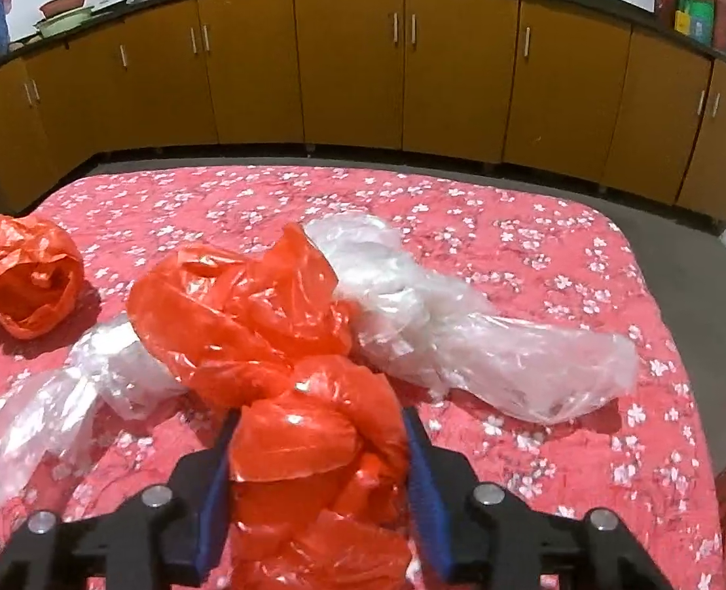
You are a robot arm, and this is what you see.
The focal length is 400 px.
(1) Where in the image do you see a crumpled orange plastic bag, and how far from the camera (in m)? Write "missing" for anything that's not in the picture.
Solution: 299,417, 0.093 meters
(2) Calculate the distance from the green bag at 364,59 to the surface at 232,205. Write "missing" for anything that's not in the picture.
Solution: missing
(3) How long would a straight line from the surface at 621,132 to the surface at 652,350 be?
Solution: 1.419 meters
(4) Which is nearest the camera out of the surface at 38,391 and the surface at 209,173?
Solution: the surface at 38,391
